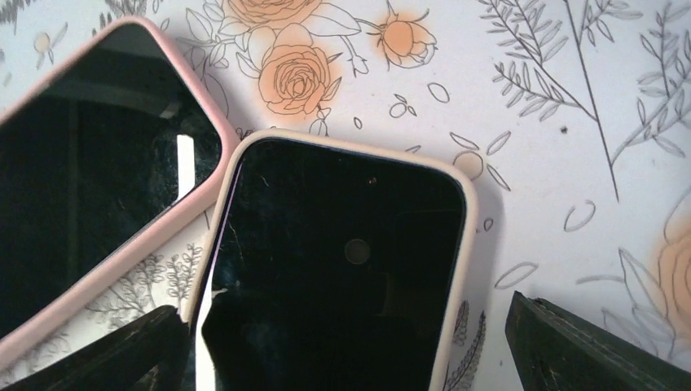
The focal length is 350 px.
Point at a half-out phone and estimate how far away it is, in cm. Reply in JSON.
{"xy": [334, 262], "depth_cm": 10.0}
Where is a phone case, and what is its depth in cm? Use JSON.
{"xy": [159, 231], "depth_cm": 11.4}
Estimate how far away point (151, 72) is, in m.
0.119
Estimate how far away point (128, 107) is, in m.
0.119
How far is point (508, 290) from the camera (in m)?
0.100
